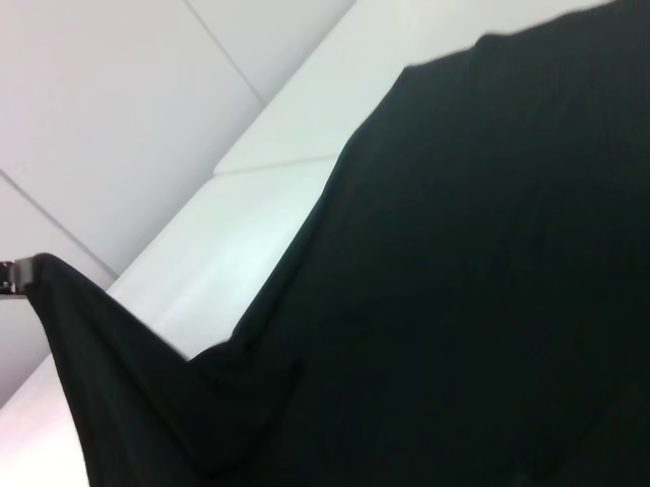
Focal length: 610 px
Q: Need depth of the surface at (65, 470) from the camera. Answer in a sentence.
A: It's about 578 millimeters away.
Q: hey which is further back, the surface at (134, 139) or the surface at (414, 320)
Tell me briefly.
A: The surface at (134, 139), by depth.
Q: What's the camera depth reading for the surface at (495, 332)? Tell me briefly.
A: 389 millimeters.
Q: Give me the range from the camera to the surface at (123, 22). Tell me briefly.
A: Around 920 millimeters.
Q: Ranking the surface at (510, 127) and the surface at (314, 80) by distance from the camera, which comes out farther? Tell me briefly.
A: Farther: the surface at (314, 80)
Q: Give an estimate of the distance between the surface at (314, 80) and the surface at (495, 332). Tell me briefly.
A: Somewhere around 695 millimeters.
